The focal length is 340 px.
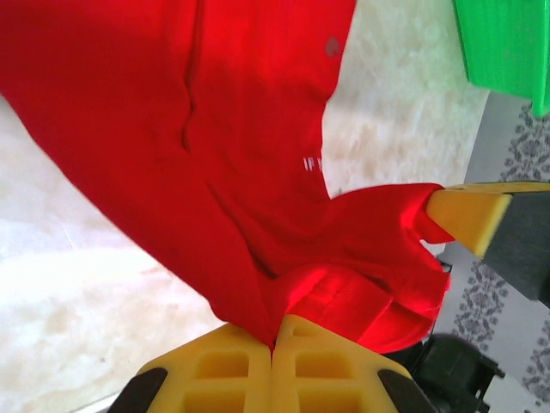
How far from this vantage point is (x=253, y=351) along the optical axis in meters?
0.071

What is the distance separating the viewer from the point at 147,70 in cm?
16.8

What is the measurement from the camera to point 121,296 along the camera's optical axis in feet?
0.667

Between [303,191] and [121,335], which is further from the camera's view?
[303,191]

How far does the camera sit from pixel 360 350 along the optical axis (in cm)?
7.1

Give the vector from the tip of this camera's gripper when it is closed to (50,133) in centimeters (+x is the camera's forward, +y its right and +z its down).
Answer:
(5.1, -9.6, -6.7)

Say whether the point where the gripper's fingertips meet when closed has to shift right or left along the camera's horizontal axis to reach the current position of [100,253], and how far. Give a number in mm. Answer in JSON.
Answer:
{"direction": "left", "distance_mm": 95}

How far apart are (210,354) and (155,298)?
0.163m

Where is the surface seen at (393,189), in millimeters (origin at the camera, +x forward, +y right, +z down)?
(203, 74, -12)

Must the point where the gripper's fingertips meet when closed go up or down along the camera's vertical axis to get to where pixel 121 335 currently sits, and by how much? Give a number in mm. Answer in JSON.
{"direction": "down", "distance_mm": 44}

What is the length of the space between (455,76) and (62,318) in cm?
50.7

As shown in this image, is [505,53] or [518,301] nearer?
[505,53]

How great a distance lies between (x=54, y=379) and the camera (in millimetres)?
189

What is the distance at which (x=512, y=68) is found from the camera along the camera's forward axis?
395 mm

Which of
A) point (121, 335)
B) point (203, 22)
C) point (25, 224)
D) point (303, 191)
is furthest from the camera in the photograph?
point (303, 191)

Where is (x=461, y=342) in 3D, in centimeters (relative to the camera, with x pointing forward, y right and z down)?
(40.6, 23.2, 16.2)

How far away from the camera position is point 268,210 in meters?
0.225

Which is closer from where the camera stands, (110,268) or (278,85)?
(110,268)

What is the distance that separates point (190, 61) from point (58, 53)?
64 mm

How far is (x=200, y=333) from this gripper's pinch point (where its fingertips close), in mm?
181

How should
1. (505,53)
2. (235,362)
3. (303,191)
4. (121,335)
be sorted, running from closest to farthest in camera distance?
(235,362) < (121,335) < (303,191) < (505,53)

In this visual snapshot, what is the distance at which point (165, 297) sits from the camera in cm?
22.5

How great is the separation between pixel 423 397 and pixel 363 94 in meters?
0.300

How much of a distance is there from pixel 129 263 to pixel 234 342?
0.483ft

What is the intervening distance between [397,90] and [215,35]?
23.8 centimetres

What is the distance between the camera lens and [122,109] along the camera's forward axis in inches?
6.48

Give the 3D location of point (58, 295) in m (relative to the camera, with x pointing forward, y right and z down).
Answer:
(0.178, -0.112, 0.046)
